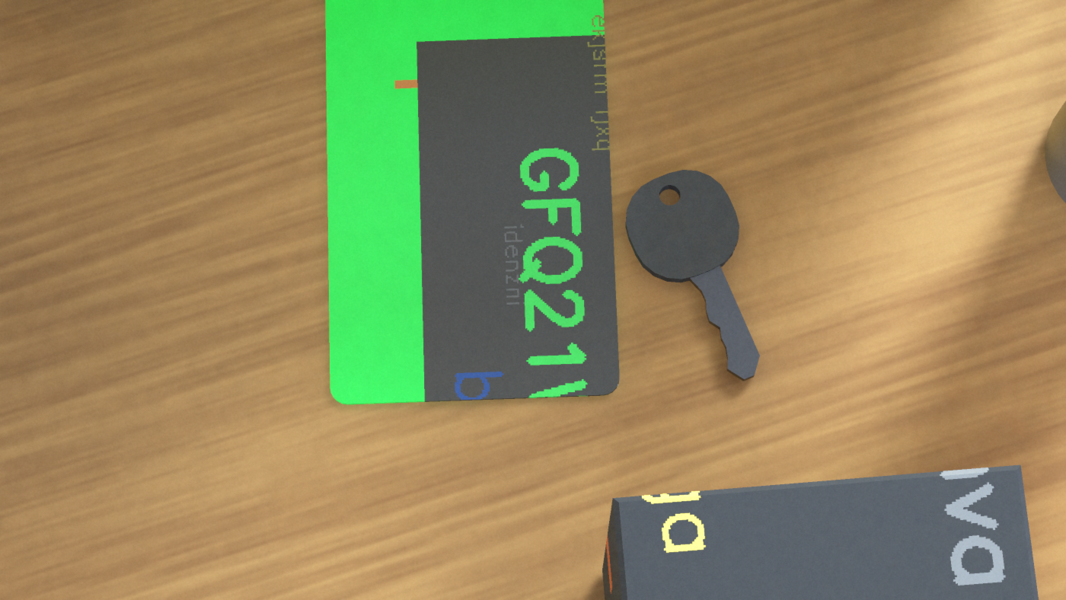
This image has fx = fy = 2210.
In this picture, how far from the camera is pixel (370, 468)? I need it in m. Leave out the unit. 0.410
Between the key located at (694, 251) and pixel (556, 187), what's the distance? I need it in m. Leave out the unit. 0.029
Depth estimate for pixel (556, 187), please. I need it in m. Leave out the unit. 0.421
in the picture how much farther away pixel (649, 164) is than pixel (799, 582)
I need it in m. Leave out the unit. 0.109
Quick one: depth of the key located at (694, 251)? I need it in m. Leave out the unit. 0.416
Q: distance between pixel (971, 260) and pixel (799, 582)? I need it in m. Leave out the unit. 0.122
